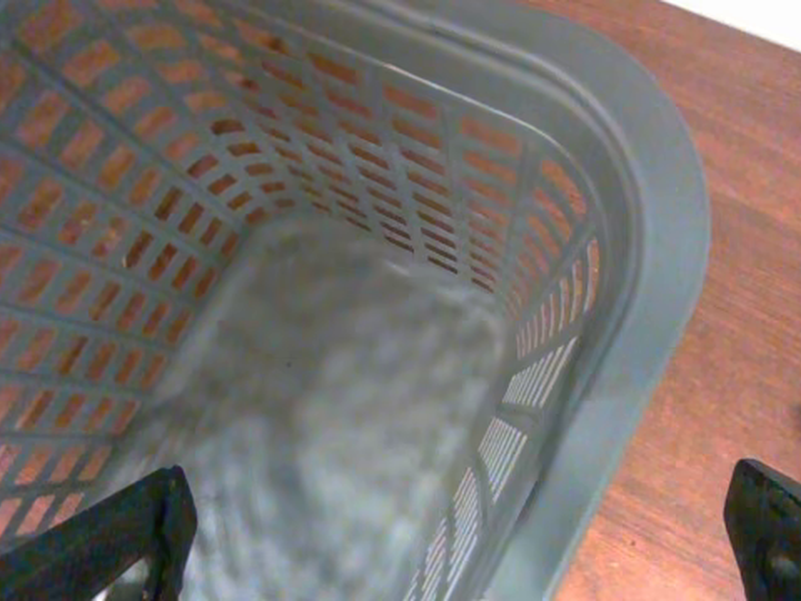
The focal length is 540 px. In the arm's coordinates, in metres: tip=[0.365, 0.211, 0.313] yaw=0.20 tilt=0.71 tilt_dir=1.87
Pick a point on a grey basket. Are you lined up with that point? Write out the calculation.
Grey basket: pixel (152, 124)
Spot straight below the gripper: (499, 452)
Offset right in the image ≈ -0.191 m
Offset up in the image ≈ 0.182 m
Image right, in the arm's axes = (cos(yaw), sin(yaw)) = (cos(0.20), sin(0.20)) = (0.980, 0.199)
Image up, in the arm's axes = (-sin(yaw), cos(yaw)) = (-0.199, 0.980)
Move = offset right × image right + offset up × image up = -0.191 × (0.980, 0.199) + 0.182 × (-0.199, 0.980) = (-0.223, 0.140) m
Goal = tip + move = (0.365, 0.211) + (-0.223, 0.140) = (0.142, 0.351) m
Distance to move = √((-0.223)² + 0.140²) = 0.263 m
Lined up (within 0.02 m)? 0.263 ≥ 0.02, so no
